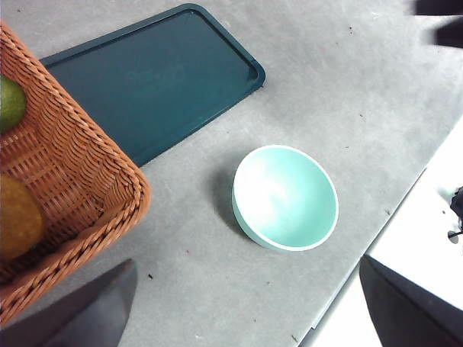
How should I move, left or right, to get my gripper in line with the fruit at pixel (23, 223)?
left

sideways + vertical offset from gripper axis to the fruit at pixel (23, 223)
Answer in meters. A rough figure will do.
left: 0.18 meters, then down: 0.05 meters

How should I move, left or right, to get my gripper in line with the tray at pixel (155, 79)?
left

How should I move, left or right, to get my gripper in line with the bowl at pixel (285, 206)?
right

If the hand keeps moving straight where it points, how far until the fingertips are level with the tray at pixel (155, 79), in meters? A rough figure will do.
0.34 meters

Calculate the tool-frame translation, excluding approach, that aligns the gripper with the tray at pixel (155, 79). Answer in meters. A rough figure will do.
left: 0.12 meters, then up: 0.04 meters

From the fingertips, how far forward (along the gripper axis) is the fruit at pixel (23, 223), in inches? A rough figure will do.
5 inches

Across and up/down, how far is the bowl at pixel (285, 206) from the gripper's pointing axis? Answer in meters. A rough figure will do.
right: 0.04 meters, then down: 0.10 meters

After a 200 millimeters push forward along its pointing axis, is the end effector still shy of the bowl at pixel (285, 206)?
yes

